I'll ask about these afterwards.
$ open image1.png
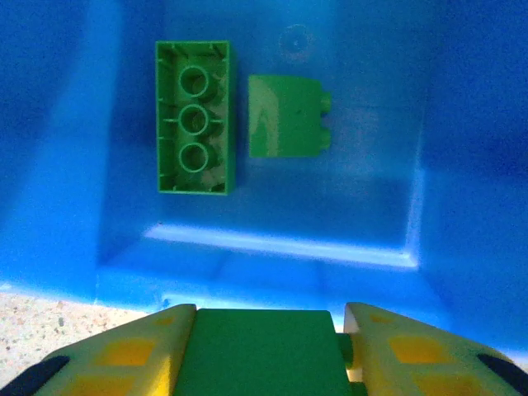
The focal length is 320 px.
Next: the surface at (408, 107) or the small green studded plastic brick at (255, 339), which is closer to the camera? small green studded plastic brick at (255, 339)
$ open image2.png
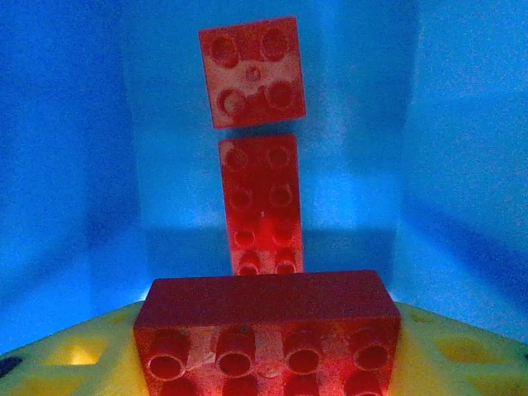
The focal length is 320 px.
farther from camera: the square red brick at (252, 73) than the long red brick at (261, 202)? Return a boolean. false
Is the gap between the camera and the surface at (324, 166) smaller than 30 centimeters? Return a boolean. true
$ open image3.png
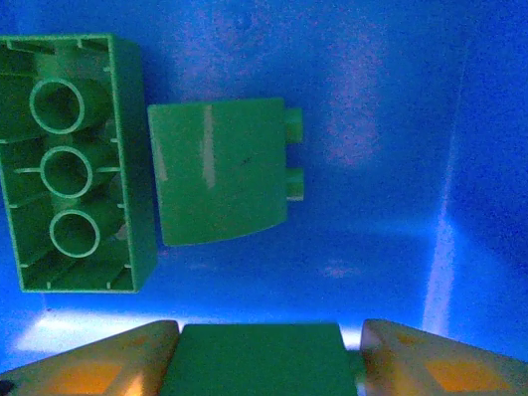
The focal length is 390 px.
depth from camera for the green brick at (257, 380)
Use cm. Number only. 8
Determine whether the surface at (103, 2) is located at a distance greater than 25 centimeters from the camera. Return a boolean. false
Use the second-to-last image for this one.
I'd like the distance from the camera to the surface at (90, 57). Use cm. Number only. 12
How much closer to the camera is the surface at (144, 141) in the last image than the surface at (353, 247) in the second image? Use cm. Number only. 5
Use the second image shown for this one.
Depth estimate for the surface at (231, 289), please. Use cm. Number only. 9
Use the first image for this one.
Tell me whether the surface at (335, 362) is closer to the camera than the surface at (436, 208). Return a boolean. true
